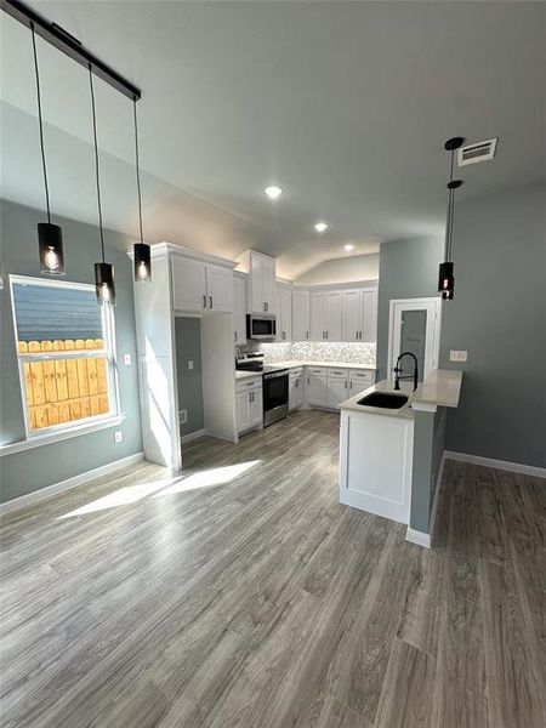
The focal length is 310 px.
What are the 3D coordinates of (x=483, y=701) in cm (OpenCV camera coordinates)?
(91, 146, 132)

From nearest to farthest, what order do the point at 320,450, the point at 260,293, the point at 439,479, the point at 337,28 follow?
the point at 337,28 < the point at 439,479 < the point at 320,450 < the point at 260,293

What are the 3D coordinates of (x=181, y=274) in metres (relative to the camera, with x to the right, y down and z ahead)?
(-1.05, -1.02, 3.49)

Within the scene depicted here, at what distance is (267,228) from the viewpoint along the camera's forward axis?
440 centimetres

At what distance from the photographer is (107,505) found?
2.90 m

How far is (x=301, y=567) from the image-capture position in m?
2.10

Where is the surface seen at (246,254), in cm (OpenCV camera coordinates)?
(-42, -178, 495)

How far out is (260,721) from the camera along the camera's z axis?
127 centimetres

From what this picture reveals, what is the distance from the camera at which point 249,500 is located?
294cm

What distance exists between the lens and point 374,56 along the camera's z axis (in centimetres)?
160

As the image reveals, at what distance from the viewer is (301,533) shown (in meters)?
2.46

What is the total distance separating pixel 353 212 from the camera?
3.83 m

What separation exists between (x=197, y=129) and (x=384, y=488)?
10.4 ft

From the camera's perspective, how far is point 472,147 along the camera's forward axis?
7.93 ft

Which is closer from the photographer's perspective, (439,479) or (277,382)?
(439,479)

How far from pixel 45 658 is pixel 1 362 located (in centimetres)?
229

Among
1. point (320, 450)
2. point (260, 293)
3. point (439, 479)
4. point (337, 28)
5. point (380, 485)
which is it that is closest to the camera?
point (337, 28)

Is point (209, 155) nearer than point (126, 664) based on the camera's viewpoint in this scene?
No

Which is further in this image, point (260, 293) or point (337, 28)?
point (260, 293)

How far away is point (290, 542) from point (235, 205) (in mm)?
3512

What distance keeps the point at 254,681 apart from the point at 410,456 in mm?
1723

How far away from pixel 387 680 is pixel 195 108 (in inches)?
131

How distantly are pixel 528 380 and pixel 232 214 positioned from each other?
155 inches
